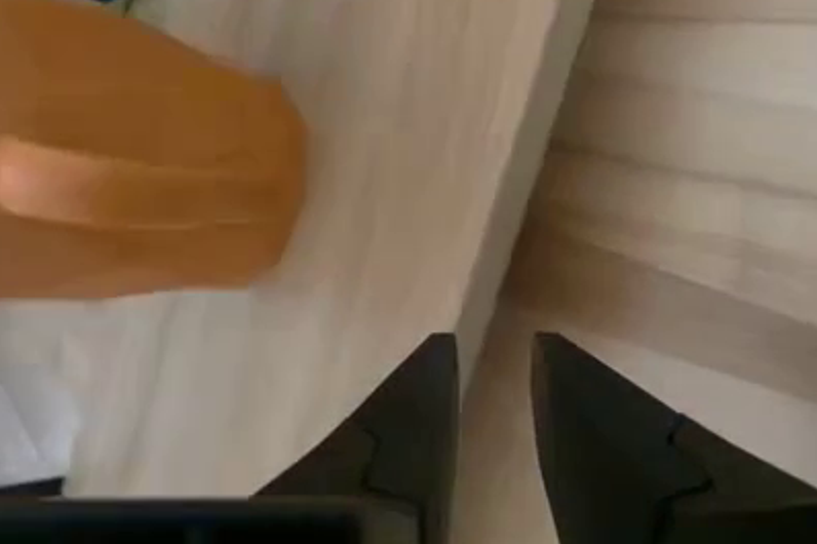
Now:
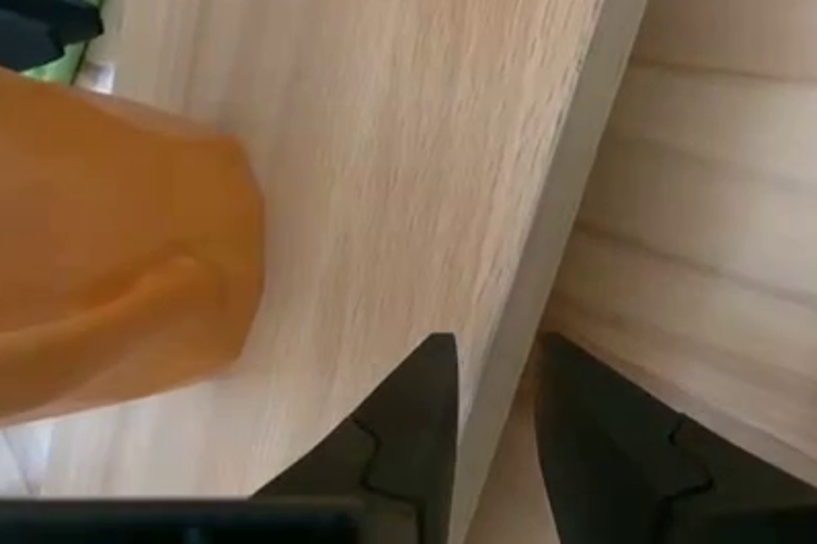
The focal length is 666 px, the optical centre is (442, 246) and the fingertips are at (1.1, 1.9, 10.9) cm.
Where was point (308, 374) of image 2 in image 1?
[336, 287]
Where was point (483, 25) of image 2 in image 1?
[481, 6]
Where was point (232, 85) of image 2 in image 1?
[277, 36]
